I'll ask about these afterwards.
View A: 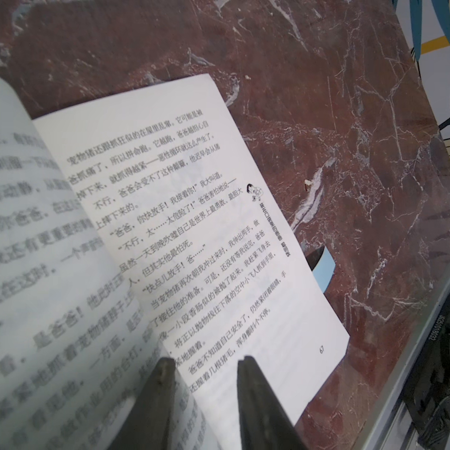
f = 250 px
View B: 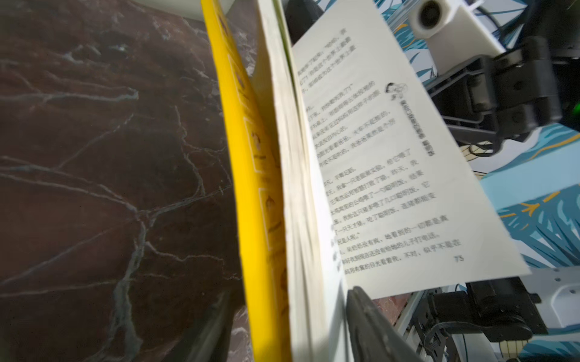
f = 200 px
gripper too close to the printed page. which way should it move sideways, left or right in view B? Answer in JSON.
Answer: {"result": "left"}
